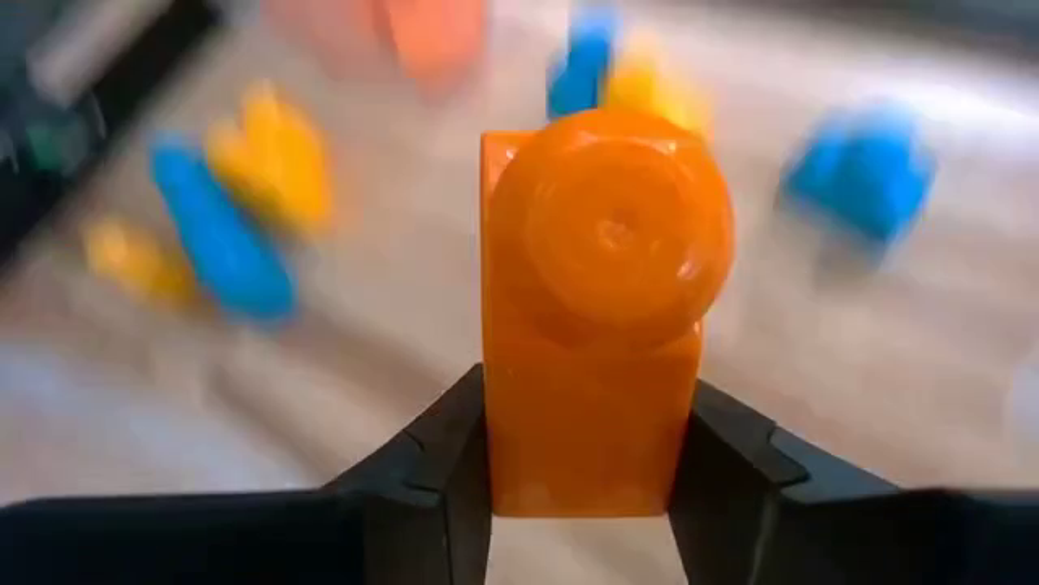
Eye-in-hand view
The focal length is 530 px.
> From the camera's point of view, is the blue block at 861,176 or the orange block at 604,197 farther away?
the blue block
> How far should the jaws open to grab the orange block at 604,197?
approximately 3.0 centimeters
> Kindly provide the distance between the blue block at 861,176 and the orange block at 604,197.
approximately 24.6 centimeters
